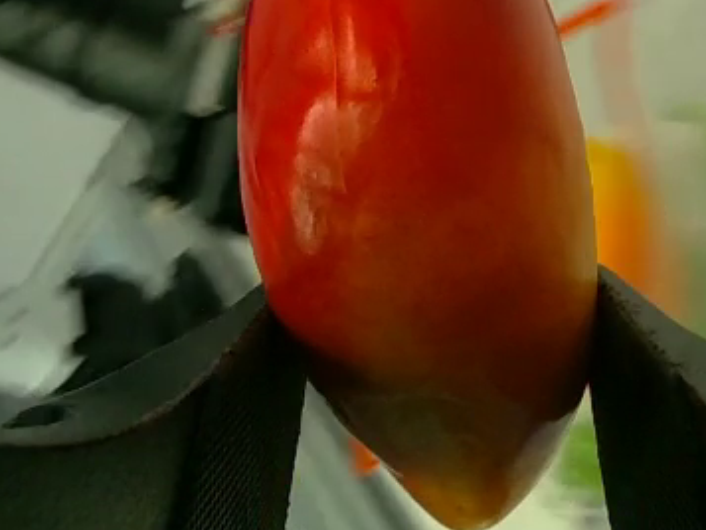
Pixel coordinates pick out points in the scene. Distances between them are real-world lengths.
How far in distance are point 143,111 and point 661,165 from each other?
303 millimetres

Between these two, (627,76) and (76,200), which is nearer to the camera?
(627,76)

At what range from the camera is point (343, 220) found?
0.102 meters

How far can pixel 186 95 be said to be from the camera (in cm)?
27.7

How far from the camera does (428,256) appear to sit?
102 mm

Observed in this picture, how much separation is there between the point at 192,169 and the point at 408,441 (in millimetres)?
198

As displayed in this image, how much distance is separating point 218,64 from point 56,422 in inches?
8.15

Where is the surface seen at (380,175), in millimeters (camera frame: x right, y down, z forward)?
(4, -12, 98)

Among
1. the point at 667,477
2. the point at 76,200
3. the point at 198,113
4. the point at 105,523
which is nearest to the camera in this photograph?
the point at 105,523

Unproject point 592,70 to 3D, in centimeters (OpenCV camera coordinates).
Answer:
(15.7, -12.9, 48.0)

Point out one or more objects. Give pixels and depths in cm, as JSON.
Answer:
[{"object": "red oval fruit", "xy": [414, 165], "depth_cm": 9.7}]

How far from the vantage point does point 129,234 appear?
0.808 m

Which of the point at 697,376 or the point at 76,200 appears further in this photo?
the point at 76,200

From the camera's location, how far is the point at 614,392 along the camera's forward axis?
0.118 meters

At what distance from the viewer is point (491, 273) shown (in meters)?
0.103

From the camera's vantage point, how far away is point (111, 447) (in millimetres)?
68

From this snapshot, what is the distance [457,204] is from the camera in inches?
3.91

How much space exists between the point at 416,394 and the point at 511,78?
48 millimetres
